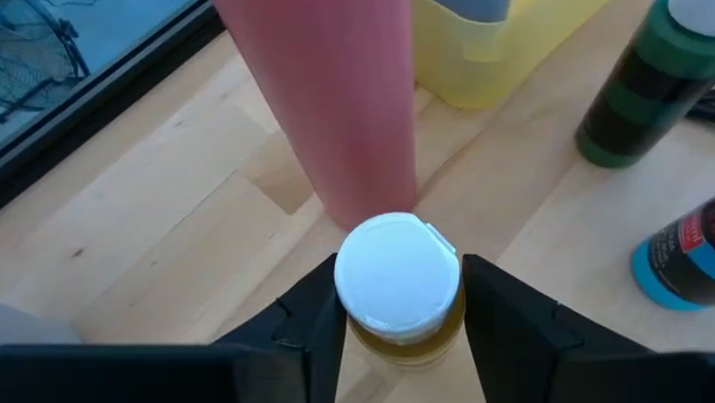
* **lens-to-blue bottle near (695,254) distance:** 13 centimetres.
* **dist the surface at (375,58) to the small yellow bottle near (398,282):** 6 centimetres.
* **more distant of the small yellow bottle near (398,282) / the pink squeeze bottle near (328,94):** The pink squeeze bottle.
